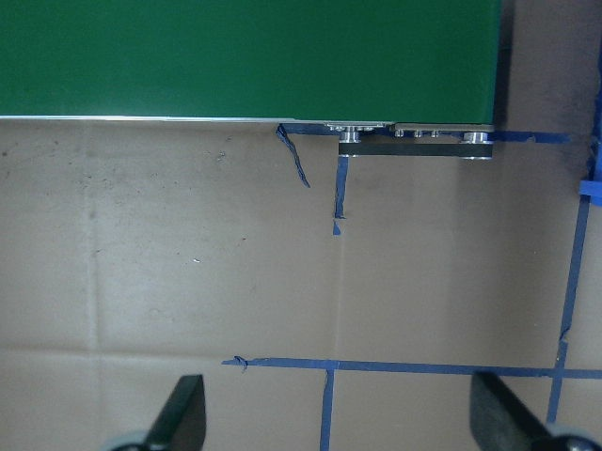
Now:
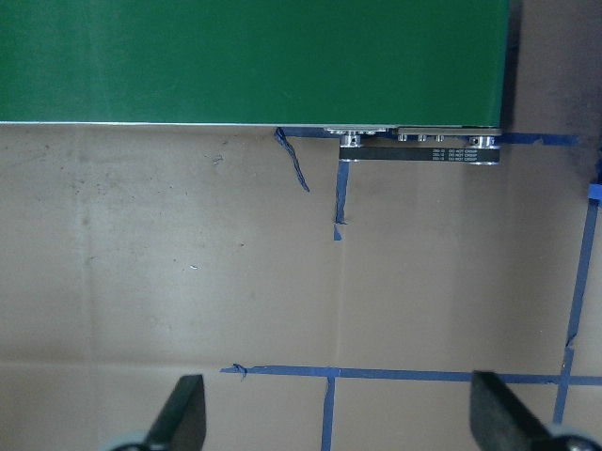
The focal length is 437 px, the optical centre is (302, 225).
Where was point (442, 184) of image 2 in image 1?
[438, 180]
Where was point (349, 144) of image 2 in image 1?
[348, 140]
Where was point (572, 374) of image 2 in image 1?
[566, 367]
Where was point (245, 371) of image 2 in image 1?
[246, 363]
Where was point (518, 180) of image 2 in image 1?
[512, 177]
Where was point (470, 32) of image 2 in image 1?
[464, 32]
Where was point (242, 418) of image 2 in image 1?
[242, 410]
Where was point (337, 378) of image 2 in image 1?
[336, 370]
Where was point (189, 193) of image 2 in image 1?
[193, 188]
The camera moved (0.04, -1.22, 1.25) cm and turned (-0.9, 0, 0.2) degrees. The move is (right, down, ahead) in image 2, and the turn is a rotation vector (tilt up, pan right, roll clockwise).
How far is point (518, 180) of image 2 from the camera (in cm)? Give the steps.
Match in image 1: (512, 177)
Lens distortion: small
With the camera's turn undone = (512, 177) rotated by (0.9, 0, -0.2) degrees = (512, 169)
Parallax in y = 169 − 180 = -11 px
Pixels from centre = 169 − 225 = -56 px
Depth = (focal length × move down − pixels from centre × move ahead) ÷ parallax = (437 × (-1.22) − (-56) × 1.25) ÷ (-11) = (-533.14 − (-70)) ÷ (-11) = -463.14 ÷ (-11) = 42.1 cm
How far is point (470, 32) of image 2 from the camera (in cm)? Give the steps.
Match in image 1: (464, 32)
Lens distortion: small
With the camera's turn undone = (464, 32) rotated by (0.9, 0, -0.2) degrees = (464, 23)
Parallax in y = 23 − 32 = -9 px, too small to triangulate
Depth by eye ≈ 32.1 cm
